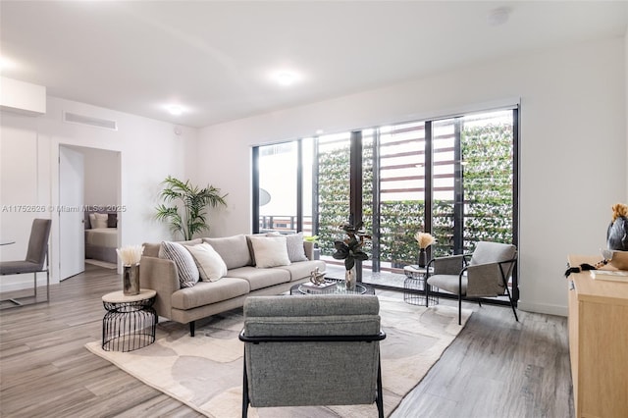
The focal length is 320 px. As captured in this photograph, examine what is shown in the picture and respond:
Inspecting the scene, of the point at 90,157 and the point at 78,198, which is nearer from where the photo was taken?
the point at 78,198

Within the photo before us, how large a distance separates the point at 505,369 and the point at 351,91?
3.88m

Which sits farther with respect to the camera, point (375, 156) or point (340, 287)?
point (375, 156)

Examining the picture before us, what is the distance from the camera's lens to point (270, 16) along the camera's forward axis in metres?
2.85

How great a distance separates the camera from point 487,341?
2867 mm

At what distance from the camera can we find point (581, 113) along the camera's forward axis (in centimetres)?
338

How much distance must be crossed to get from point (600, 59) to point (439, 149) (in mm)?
1777

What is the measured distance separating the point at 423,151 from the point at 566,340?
2643 millimetres

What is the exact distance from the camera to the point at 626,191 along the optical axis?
3133mm

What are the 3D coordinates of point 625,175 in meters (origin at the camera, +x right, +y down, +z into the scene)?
(3.05, -0.33, 3.18)

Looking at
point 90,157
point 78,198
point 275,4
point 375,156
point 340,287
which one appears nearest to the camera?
point 275,4

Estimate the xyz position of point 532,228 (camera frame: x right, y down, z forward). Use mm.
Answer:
(2442, 214, 3635)

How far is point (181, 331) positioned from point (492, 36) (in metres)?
4.19

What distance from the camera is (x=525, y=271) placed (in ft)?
12.1

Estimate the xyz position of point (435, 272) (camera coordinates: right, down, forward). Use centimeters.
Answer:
(143, 75, 383)

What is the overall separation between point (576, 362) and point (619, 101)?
2.95 meters

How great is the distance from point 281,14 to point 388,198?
284 cm

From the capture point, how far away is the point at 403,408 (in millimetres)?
1911

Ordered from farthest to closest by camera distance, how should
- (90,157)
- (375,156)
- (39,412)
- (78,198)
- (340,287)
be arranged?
(90,157), (78,198), (375,156), (340,287), (39,412)

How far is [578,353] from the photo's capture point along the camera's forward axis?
1.58 metres

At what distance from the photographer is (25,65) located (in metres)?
3.89

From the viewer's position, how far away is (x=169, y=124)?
659cm
